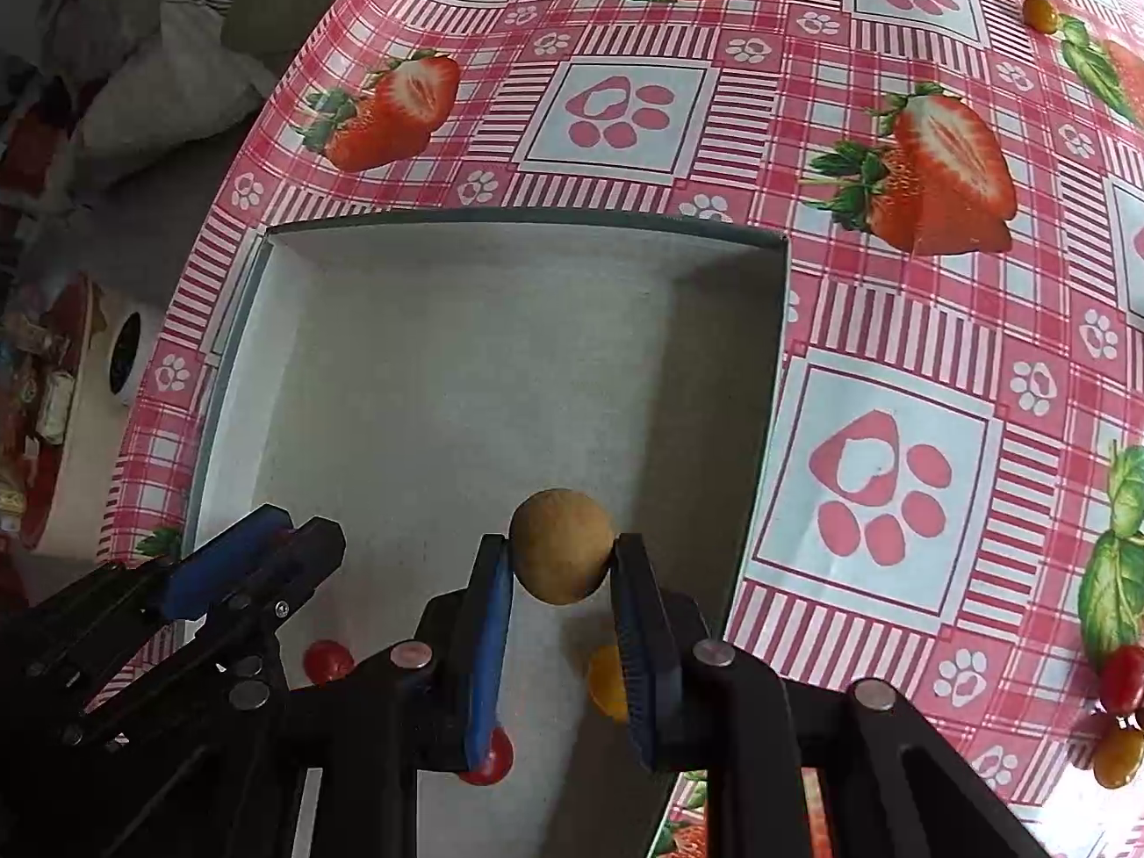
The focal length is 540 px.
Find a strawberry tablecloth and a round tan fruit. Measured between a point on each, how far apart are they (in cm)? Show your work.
Strawberry tablecloth: at (616, 107), depth ≈ 19.9 cm
Round tan fruit: at (561, 557), depth ≈ 11.0 cm
Gap in the image plane ≈ 16.0 cm
Depth gap = 19.9 − 11.0 = 8.9 cm
Total distance = √(gap in the image plane² + depth gap²) = √(16.0² + 8.9²) = 18.3 cm
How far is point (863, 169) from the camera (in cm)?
15.6
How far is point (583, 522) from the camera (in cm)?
11.2
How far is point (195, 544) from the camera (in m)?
0.19
